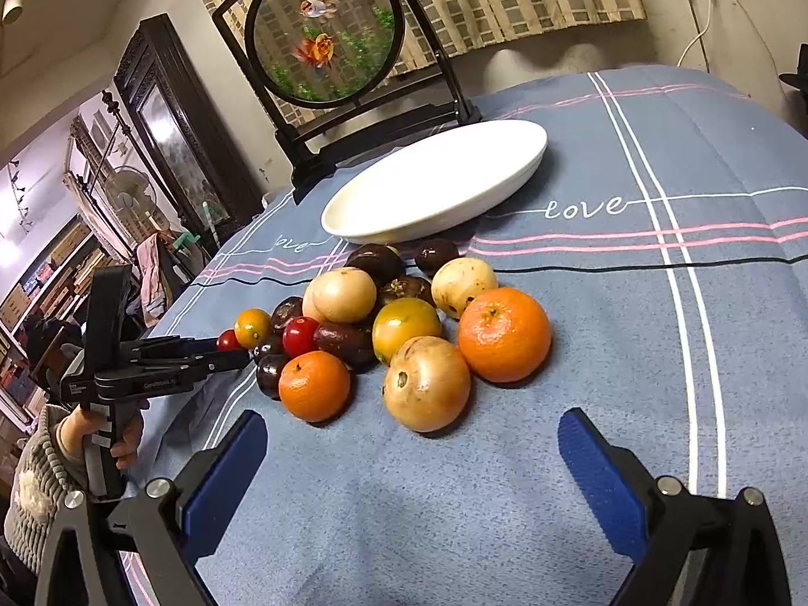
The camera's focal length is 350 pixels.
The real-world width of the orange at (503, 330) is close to 4.3 cm.
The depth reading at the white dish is 37.1 cm.
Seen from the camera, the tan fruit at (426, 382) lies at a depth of 15.0 cm.
